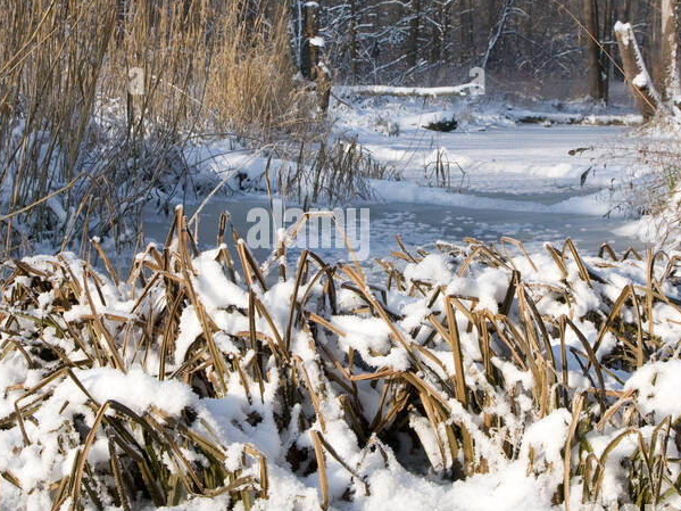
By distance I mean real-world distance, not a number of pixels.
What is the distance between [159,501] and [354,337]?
560 millimetres

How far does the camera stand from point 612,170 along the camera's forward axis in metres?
8.94

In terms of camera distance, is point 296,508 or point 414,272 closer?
point 296,508

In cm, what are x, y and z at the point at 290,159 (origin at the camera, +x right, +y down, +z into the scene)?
(-33, -63, 709)

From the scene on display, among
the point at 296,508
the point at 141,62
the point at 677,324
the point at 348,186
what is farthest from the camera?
the point at 348,186

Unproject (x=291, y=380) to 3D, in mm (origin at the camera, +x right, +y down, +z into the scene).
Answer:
(-104, 265, 2261)

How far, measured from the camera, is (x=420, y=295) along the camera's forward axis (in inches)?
106

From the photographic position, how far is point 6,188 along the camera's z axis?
4468 millimetres

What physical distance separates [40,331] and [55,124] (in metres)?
1.96

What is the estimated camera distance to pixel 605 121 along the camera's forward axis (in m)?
17.3

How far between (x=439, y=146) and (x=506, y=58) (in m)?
17.1

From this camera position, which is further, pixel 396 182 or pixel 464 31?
pixel 464 31

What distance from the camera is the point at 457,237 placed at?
18.9 ft

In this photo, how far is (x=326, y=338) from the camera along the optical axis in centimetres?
243

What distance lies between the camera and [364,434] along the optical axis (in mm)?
2294

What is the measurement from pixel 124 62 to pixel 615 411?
3930 mm

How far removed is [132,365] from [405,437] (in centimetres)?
63

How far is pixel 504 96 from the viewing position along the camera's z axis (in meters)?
21.2

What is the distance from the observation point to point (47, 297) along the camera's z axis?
2667 millimetres

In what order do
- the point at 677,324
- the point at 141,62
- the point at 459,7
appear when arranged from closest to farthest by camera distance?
the point at 677,324 → the point at 141,62 → the point at 459,7

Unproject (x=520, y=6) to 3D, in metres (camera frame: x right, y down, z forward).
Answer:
(4.70, -6.52, 28.51)

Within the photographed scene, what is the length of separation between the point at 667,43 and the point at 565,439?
14.2m
